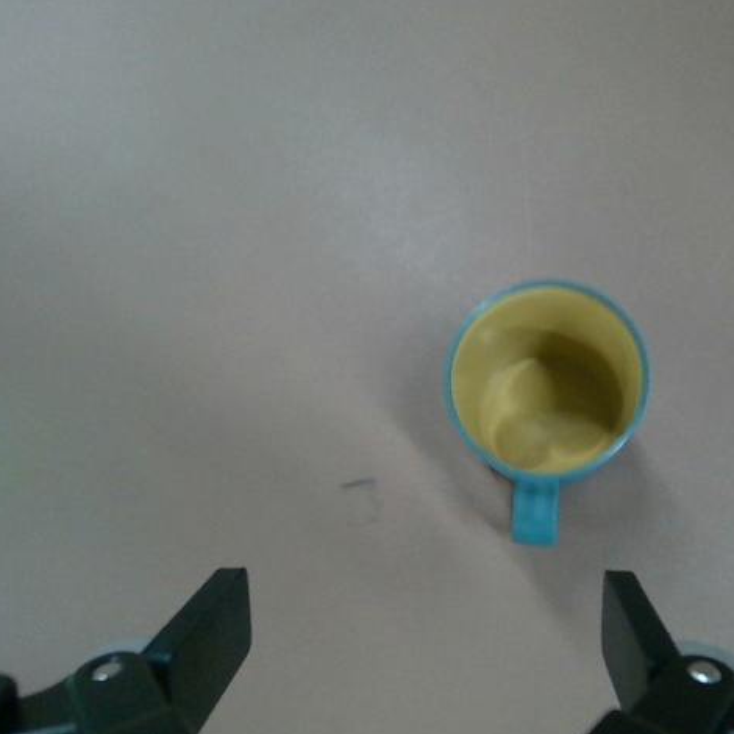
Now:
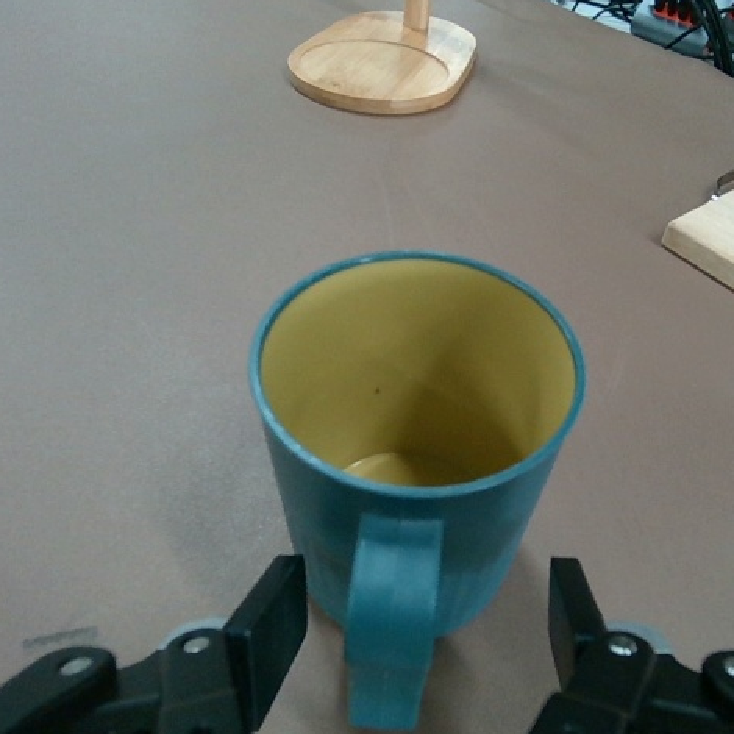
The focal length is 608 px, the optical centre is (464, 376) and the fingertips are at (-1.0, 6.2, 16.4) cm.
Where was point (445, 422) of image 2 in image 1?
[569, 346]
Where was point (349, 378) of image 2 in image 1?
[499, 339]
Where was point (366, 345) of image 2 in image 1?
[509, 324]
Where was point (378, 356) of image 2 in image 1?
[518, 325]
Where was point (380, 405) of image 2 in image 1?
[522, 341]
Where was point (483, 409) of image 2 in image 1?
[594, 350]
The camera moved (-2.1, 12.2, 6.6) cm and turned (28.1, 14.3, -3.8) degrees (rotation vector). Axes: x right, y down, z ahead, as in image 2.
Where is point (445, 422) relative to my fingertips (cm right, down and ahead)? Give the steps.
Match in image 1: (569, 346)
Lens distortion: small
Corrected for the turn = (569, 346) rotated by (-28.1, -14.3, 3.8) degrees = (407, 666)
Shift in y = 666 - 422 = 244 px
Pixels from centre = 666 - 376 = 290 px
Depth = (focal length * move down - pixels from centre * move ahead) / shift = (608 * 12.2 - 290 * 6.6) / 244 = (7417.6 - 1914) / 244 = 5503.6 / 244 = 22.6 cm
Right of the camera = (x - centre x) * depth / focal length = (445 - 464) * 22.6 / 608 = -0.7 cm
Down from the camera = (y - centre y) * depth / focal length = (422 - 376) * 22.6 / 608 = 1.7 cm
From the fingertips = (right, down, depth) - fingertips = (-0.7, 1.7, 22.6) - (-1.0, 6.2, 16.4) = (0.3, -4.5, 6.2) cm
Between the fingers? no
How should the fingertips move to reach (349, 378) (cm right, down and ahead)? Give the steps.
Match in image 1: (499, 339)
Lens distortion: small
Corrected for the turn = (499, 339) rotated by (-28.1, -14.3, 3.8) degrees = (330, 656)
Shift in y = 656 - 378 = 278 px
Pixels from centre = 656 - 376 = 280 px
Depth = (focal length * move down - pixels from centre * move ahead) / shift = (608 * 12.2 - 280 * 6.6) / 278 = (7417.6 - 1848) / 278 = 5569.6 / 278 = 20.0 cm
Right of the camera = (x - centre x) * depth / focal length = (349 - 464) * 20.0 / 608 = -3.8 cm
Down from the camera = (y - centre y) * depth / focal length = (378 - 376) * 20.0 / 608 = 0.1 cm
From the fingertips = (right, down, depth) - fingertips = (-3.8, 0.1, 20.0) - (-1.0, 6.2, 16.4) = (-2.8, -6.1, 3.6) cm
Between the fingers? no
